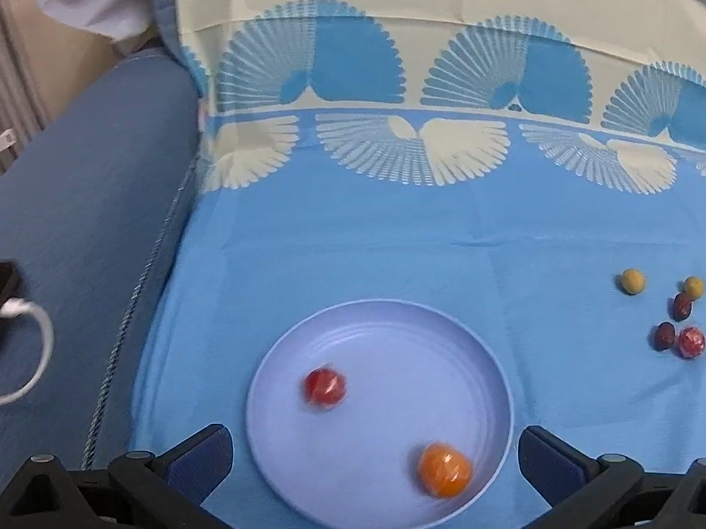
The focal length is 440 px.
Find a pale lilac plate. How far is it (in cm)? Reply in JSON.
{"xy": [367, 317], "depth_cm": 38.2}
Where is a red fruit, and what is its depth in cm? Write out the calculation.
Position in the image: (324, 385)
Edges: (309, 404), (339, 372)
Span in pixels = √((339 − 309)² + (404 − 372)²) = 44 px
Actual span ≈ 3.4 cm
Depth = focal length × actual span ÷ span in pixels = 440 × 3.4 ÷ 44 = 34.0 cm
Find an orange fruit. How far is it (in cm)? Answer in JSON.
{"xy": [445, 471], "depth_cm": 28.6}
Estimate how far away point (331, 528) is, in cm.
26.6
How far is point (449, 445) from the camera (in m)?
0.321
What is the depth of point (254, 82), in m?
0.530
